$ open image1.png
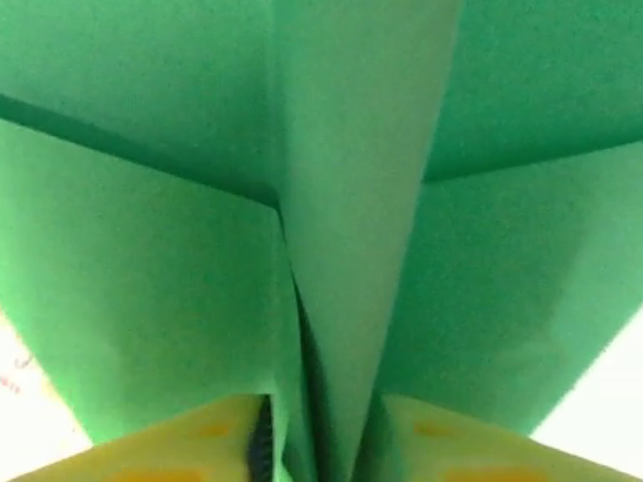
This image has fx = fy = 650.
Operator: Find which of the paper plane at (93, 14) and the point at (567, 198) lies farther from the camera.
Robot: the point at (567, 198)
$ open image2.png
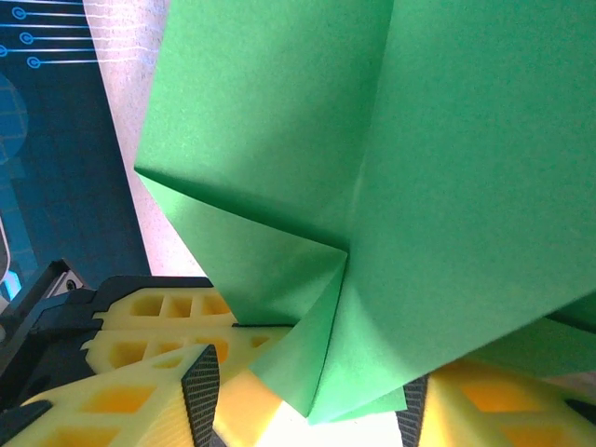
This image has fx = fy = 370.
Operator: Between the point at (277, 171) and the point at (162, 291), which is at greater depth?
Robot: the point at (162, 291)
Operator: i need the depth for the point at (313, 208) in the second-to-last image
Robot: 0.078m
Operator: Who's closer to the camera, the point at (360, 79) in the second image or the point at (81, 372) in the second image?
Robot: the point at (360, 79) in the second image
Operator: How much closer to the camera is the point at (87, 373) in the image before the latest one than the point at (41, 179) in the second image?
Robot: 0.507m
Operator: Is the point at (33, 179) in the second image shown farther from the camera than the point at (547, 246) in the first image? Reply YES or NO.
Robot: YES
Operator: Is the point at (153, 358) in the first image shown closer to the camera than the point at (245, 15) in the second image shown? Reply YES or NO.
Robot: NO
